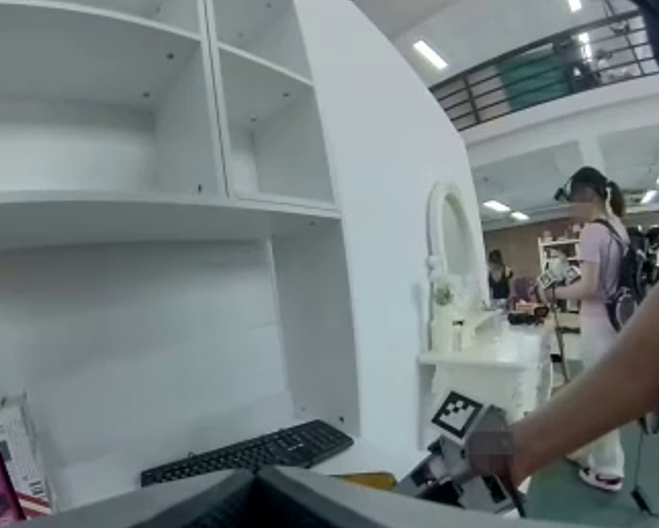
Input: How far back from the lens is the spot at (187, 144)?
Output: 51.7 cm.
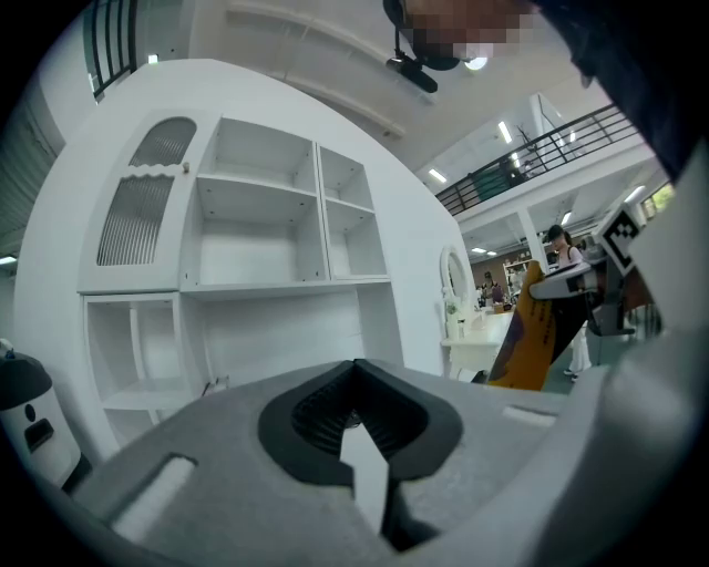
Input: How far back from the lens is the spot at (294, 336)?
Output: 66.6 cm.
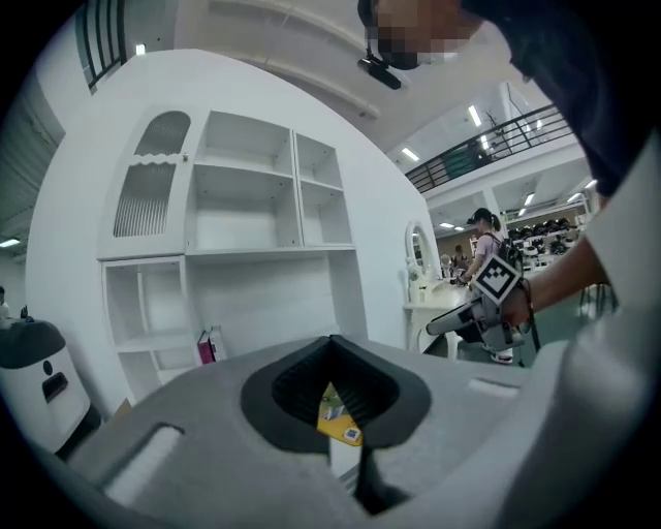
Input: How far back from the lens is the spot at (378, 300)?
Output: 114.9 cm.
